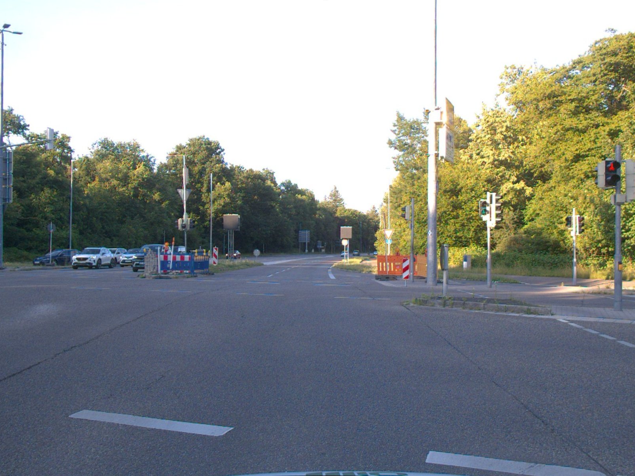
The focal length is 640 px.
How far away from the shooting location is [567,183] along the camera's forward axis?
148 feet

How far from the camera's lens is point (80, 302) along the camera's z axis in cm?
1542

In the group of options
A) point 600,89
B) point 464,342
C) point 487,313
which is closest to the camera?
point 464,342

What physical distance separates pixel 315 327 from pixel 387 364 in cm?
322

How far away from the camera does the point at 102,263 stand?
45597 millimetres

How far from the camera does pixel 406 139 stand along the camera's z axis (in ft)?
239

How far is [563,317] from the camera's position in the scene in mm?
12670

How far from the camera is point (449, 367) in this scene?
300 inches

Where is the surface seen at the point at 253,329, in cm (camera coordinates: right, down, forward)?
(-108, 147, 1086)

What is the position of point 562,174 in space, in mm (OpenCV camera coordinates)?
(17953, -4430, 46808)

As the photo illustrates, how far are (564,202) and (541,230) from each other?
2.57 meters

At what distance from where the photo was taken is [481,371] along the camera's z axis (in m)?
7.39

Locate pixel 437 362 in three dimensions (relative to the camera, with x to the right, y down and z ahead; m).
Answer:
(1.47, 1.46, 7.86)

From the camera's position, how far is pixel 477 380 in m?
7.00

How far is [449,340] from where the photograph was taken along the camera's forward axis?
31.5 ft

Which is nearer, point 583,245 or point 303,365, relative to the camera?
point 303,365

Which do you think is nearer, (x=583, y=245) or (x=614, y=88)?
(x=583, y=245)

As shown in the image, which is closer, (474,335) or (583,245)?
(474,335)

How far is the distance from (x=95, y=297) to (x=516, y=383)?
12650mm

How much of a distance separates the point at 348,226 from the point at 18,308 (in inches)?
2007

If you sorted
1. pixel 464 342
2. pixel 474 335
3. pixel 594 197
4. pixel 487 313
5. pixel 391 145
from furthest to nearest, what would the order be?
pixel 391 145 → pixel 594 197 → pixel 487 313 → pixel 474 335 → pixel 464 342

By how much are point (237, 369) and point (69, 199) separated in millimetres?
73029

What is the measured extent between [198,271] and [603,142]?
958 inches
